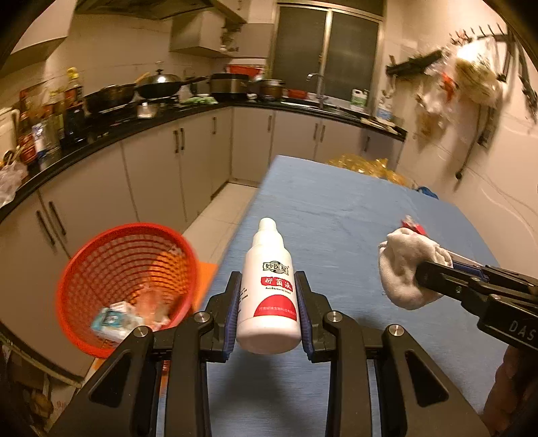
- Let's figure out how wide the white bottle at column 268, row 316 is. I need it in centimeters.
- 2.7 cm.
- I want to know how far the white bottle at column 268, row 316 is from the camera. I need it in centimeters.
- 8.0 cm.
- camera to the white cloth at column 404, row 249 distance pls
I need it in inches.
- 5.0 in.
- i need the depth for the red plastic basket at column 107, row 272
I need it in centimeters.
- 24.8 cm.
